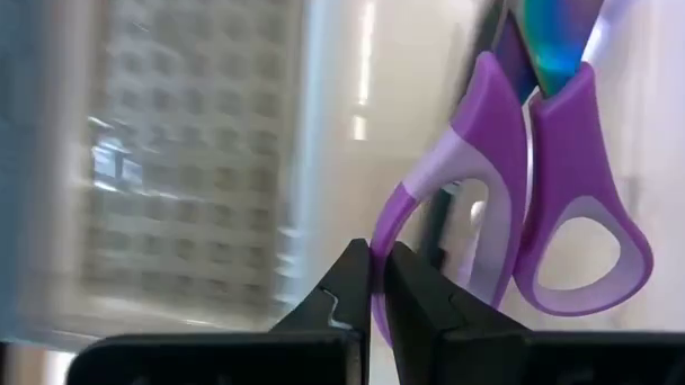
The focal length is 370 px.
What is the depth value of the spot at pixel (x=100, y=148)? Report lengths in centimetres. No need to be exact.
18 centimetres
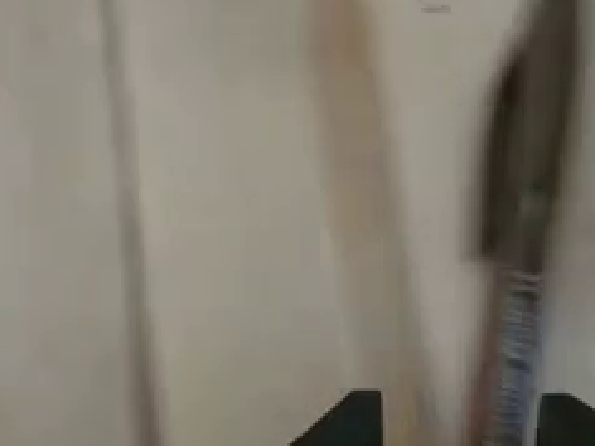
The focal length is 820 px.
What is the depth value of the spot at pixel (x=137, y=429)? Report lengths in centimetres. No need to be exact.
13 centimetres
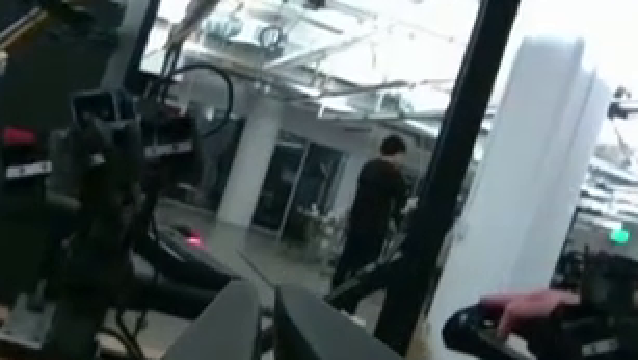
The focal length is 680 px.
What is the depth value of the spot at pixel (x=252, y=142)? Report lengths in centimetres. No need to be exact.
477 centimetres
